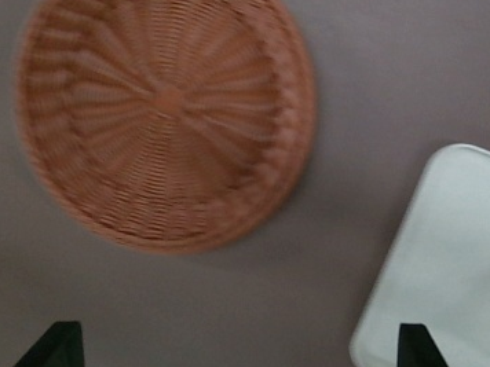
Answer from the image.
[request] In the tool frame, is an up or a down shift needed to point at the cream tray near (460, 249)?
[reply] In gripper coordinates, the vertical direction toward the cream tray near (460, 249) is down.
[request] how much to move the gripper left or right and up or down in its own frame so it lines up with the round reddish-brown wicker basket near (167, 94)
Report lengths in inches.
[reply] Move the gripper 4.1 inches left and 2.2 inches up.
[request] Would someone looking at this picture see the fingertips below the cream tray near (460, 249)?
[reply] Yes.
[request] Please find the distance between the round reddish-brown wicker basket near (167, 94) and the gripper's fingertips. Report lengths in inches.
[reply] Close to 16.3 inches.
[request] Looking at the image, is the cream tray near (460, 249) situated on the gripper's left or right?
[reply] Right, I think.
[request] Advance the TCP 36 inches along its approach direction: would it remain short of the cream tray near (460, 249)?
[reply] No.
